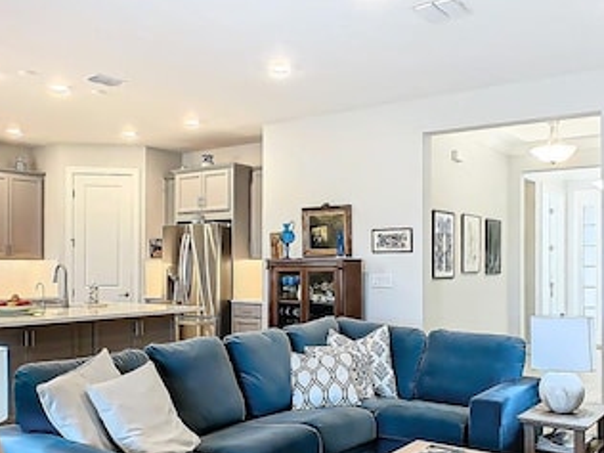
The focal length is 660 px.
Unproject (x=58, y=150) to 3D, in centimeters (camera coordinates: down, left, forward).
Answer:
(-93, 304, 838)

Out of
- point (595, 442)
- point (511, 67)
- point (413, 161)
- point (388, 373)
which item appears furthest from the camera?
point (413, 161)

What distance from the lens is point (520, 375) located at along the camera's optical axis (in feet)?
12.9

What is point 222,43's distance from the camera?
14.9 feet

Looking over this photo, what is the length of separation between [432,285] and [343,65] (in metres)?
2.32

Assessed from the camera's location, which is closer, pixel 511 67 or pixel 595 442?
pixel 595 442

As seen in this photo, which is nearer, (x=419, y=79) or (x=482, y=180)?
(x=419, y=79)

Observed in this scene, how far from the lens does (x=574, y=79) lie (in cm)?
526

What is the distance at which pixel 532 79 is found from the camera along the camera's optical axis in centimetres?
540

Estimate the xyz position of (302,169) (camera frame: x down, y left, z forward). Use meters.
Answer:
(-0.57, -0.01, 6.78)

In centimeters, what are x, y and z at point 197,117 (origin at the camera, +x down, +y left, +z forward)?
(-109, 105, 682)

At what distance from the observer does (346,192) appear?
6.45m

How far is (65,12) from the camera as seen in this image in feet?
13.1

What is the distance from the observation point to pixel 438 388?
4.06m

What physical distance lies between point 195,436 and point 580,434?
1.87 metres

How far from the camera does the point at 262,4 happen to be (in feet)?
12.6

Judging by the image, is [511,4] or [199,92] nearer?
[511,4]

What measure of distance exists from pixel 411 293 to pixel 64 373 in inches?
146

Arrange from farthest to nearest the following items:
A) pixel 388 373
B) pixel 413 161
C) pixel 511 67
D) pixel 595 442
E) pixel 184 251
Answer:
1. pixel 184 251
2. pixel 413 161
3. pixel 511 67
4. pixel 388 373
5. pixel 595 442

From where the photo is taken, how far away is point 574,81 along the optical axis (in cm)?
526

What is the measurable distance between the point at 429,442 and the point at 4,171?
6555mm

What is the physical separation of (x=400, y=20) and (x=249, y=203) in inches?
164

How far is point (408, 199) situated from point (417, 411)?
8.95 feet
